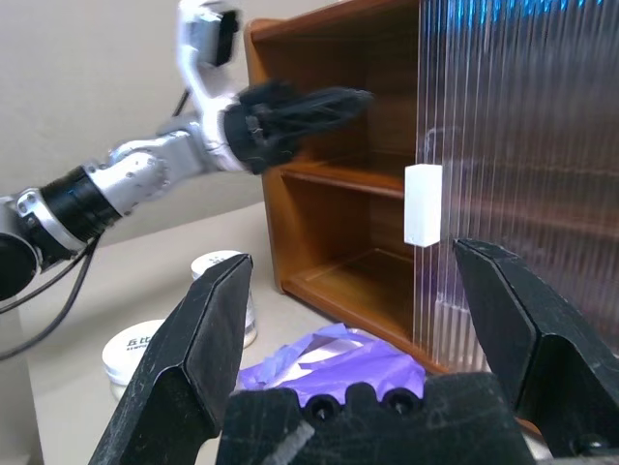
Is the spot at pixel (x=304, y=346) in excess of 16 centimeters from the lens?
yes
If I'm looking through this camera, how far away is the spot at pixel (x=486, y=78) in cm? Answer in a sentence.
Seen from the camera, the spot at pixel (x=486, y=78) lies at a depth of 22.8 centimeters.
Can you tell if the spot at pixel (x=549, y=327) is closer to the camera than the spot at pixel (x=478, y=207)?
yes
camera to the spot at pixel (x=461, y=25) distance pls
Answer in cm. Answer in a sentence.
From the lens, the spot at pixel (x=461, y=25) is about 22.2 centimeters away.
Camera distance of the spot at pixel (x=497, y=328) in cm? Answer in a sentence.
From where the picture was taken, the spot at pixel (x=497, y=328) is about 8.0 centimeters away.
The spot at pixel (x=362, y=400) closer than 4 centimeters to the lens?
no
